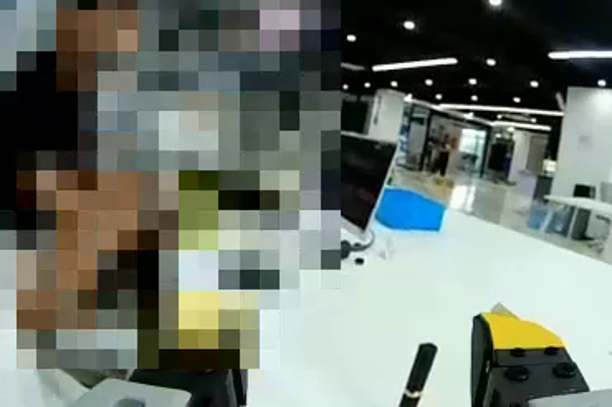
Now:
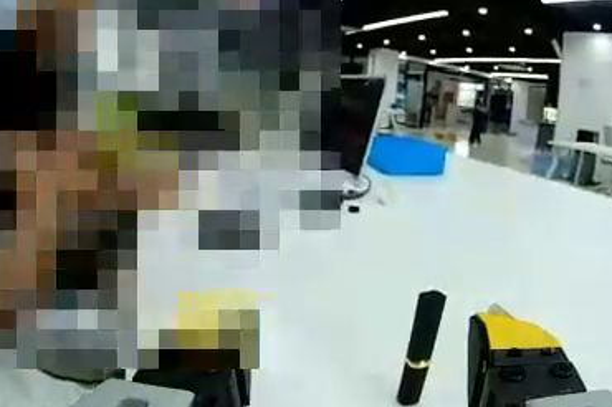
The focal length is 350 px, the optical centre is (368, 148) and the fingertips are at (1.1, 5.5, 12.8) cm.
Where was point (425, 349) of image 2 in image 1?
[419, 383]
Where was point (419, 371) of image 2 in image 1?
[413, 400]
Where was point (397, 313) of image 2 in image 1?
[395, 356]
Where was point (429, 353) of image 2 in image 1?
[421, 386]
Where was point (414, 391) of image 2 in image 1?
out of view
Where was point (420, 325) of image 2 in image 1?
[418, 366]
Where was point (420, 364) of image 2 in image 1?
[415, 394]
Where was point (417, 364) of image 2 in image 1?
[412, 394]
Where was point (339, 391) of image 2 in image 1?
out of view
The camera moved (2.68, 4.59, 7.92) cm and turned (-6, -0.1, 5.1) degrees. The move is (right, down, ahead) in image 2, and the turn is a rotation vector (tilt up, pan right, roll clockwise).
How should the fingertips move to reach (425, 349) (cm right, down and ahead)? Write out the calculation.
Same point in image 1: (419, 383)
Lens distortion: too large to triangulate
Depth ~ 19.2 cm
Right of the camera ~ 3.6 cm
Down from the camera ~ 12.7 cm
From the fingertips = (right, down, depth) - fingertips = (3.6, 12.7, 19.2) - (1.1, 5.5, 12.8) = (2.5, 7.2, 6.4) cm
Between the fingers? no
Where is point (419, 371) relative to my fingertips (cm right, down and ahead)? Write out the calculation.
Same point in image 1: (413, 400)
Lens distortion: too large to triangulate
Depth ~ 19.6 cm
Right of the camera ~ 3.4 cm
Down from the camera ~ 14.8 cm
From the fingertips = (right, down, depth) - fingertips = (3.4, 14.8, 19.6) - (1.1, 5.5, 12.8) = (2.3, 9.3, 6.8) cm
Between the fingers? no
